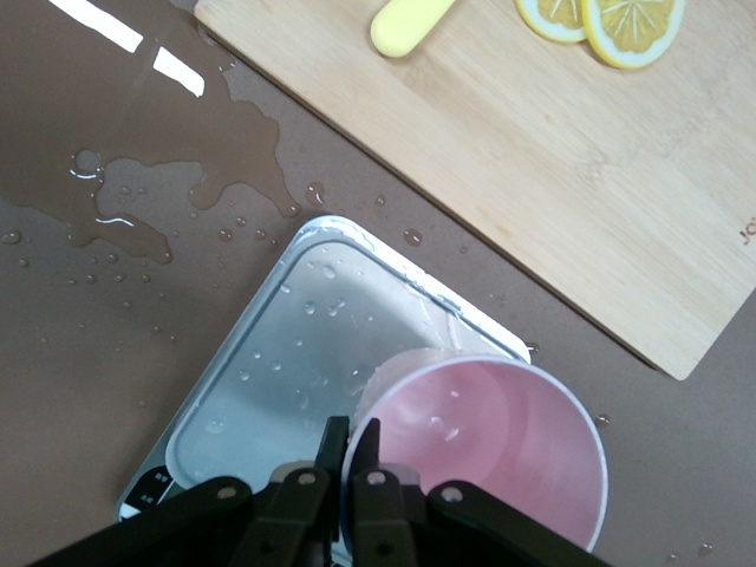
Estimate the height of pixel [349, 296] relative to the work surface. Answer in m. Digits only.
0.039
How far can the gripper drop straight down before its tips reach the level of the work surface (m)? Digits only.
0.097
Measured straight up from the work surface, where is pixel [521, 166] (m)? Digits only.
0.015
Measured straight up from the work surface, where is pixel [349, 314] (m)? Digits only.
0.039
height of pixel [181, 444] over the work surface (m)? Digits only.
0.036
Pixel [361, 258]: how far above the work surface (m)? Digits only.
0.038
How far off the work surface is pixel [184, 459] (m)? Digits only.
0.036
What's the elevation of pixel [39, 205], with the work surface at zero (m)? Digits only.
0.000
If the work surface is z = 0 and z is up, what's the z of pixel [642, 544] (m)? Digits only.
0.000
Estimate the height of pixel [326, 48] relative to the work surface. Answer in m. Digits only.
0.016
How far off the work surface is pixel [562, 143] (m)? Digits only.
0.015
